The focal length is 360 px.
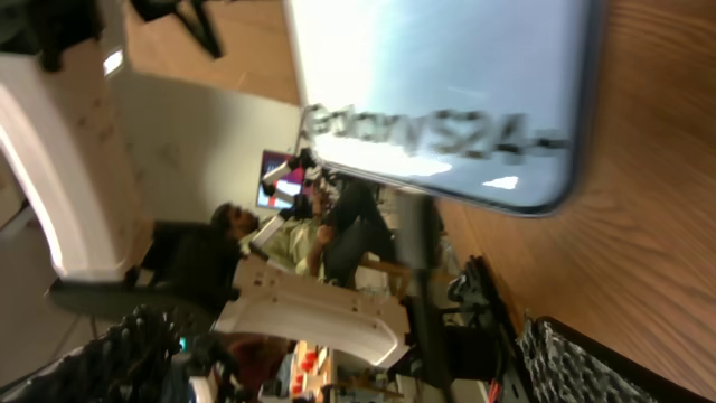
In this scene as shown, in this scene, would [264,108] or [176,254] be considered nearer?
[176,254]

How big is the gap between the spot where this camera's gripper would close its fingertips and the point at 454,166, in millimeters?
52

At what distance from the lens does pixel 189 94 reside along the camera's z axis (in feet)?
11.368

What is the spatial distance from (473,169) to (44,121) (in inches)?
9.97

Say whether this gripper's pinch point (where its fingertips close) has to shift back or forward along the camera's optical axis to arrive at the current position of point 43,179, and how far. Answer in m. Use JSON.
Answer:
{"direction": "forward", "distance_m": 0.139}

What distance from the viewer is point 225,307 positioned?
1.050 feet

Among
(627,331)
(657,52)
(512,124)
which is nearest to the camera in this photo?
(512,124)

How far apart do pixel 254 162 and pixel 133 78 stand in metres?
1.352

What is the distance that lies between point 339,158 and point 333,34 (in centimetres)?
3.0

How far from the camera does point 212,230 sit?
1.178 ft

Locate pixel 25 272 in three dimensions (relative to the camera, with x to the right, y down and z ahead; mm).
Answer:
(-2867, 634, 3129)

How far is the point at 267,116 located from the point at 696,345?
3.562m

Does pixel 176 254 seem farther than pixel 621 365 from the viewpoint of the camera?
Yes

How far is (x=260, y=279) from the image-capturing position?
1.147 feet

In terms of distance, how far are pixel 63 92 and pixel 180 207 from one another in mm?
3975

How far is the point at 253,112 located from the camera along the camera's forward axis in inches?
138.54

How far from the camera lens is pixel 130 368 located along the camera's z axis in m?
0.076

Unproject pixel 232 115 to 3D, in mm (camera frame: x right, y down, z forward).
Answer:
(-1195, -816, 3531)

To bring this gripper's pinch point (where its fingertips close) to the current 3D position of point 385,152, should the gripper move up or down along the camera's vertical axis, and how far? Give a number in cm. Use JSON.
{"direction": "up", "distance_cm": 4.5}

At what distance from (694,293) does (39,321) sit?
14.568ft

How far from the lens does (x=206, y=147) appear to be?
142.71 inches

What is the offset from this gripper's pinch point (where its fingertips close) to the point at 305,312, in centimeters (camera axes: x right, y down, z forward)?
(-4.8, 7.6, 26.1)

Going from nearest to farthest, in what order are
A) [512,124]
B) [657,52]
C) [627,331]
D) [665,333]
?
[512,124] → [665,333] → [627,331] → [657,52]

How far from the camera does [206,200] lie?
3.788 m

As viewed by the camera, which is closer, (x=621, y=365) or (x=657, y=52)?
(x=621, y=365)

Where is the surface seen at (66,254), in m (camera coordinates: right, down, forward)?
(-0.218, 0.042, 0.272)

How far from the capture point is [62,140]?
22.0 cm
